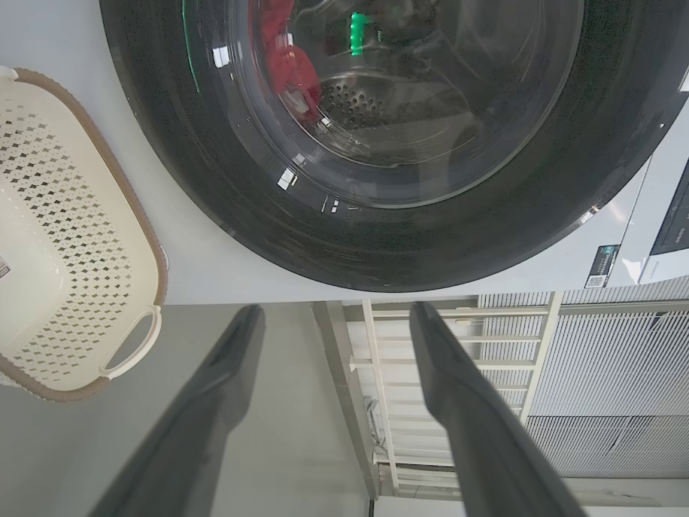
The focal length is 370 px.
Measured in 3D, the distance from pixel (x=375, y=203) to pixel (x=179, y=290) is three hundred thirty-eight millimetres.
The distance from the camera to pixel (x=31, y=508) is four hundred sixteen millimetres.
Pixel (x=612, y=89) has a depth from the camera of three hundred two millimetres.
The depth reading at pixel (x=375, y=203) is four hundred eleven millimetres.
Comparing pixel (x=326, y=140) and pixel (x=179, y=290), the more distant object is pixel (x=179, y=290).
